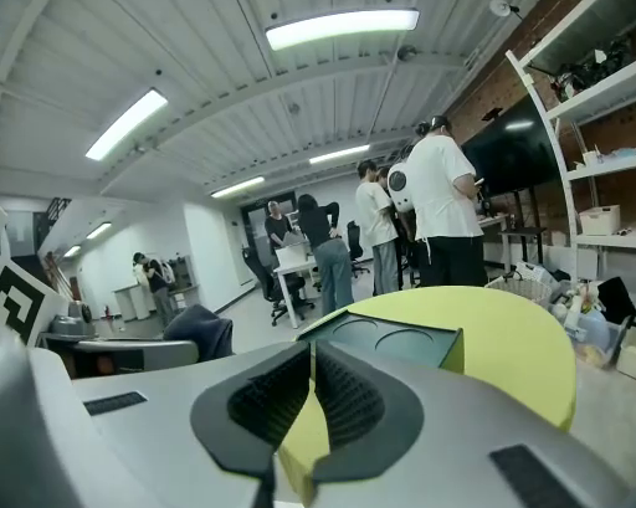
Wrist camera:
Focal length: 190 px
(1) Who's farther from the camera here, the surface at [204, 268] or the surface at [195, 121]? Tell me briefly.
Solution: I think the surface at [204, 268].
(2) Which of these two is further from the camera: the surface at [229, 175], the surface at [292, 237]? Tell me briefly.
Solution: The surface at [229, 175], by depth.
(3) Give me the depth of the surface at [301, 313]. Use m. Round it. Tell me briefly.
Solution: Somewhere near 2.7m.
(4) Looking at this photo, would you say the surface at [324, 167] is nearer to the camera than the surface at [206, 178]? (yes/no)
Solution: no
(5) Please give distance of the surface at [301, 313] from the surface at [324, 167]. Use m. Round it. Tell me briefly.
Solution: roughly 3.7m
